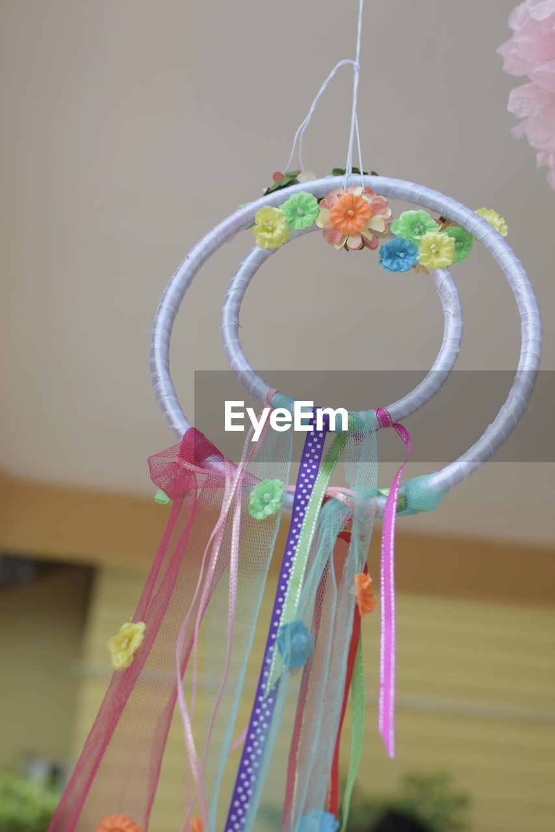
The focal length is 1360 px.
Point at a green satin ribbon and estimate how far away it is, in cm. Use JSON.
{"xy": [306, 547], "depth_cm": 82.9}
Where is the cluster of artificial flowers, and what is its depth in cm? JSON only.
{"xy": [368, 225], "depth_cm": 87.2}
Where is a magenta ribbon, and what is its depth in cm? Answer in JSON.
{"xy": [388, 597], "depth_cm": 81.0}
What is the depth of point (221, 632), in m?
0.844
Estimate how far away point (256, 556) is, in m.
0.847
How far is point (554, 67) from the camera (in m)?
0.934
